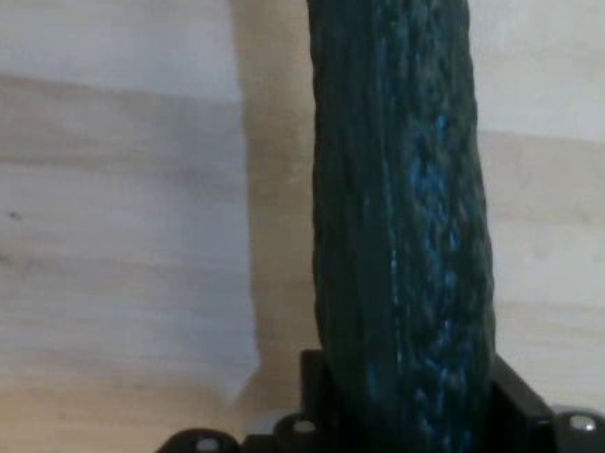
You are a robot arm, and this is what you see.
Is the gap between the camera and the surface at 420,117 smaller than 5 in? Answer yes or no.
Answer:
No
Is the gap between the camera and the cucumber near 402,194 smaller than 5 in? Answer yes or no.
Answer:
No
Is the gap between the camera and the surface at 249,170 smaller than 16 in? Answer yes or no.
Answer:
Yes
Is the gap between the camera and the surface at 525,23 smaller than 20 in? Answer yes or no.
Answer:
Yes
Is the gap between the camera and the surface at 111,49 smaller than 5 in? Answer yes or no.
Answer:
No
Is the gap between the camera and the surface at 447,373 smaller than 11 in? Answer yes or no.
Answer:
Yes
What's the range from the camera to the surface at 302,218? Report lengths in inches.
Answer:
9.5 in
